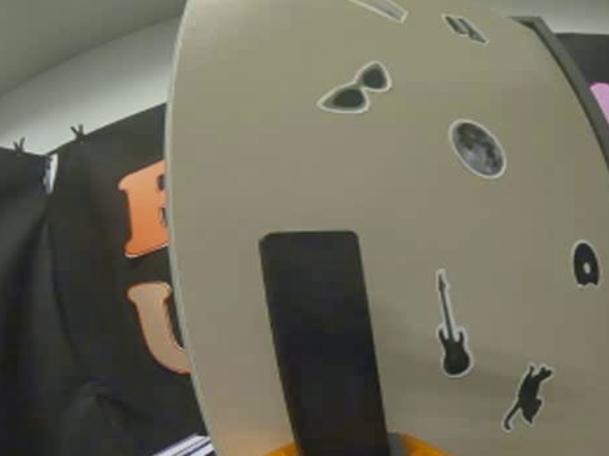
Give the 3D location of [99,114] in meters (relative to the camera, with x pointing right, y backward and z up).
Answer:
(-0.850, -1.596, 0.566)

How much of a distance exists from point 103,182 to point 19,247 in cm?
36.5

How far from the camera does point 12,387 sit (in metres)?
0.98

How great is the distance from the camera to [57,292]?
1.18 meters

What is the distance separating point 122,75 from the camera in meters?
1.62

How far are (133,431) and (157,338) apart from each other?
13.60 inches

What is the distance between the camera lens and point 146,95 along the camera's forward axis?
5.029 ft

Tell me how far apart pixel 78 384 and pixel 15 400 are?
0.738ft

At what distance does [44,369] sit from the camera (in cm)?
106.2

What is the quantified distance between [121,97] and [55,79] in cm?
62.6

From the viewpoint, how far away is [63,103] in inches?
67.26

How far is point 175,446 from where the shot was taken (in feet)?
2.15

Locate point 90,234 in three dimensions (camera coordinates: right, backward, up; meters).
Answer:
(-0.662, -1.219, 0.002)

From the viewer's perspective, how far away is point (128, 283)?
112.9 centimetres

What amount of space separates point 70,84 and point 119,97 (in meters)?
0.43

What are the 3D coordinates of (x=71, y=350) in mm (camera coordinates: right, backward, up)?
(-718, -1121, -385)

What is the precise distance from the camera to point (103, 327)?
3.694 feet

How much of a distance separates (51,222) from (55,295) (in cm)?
28.3
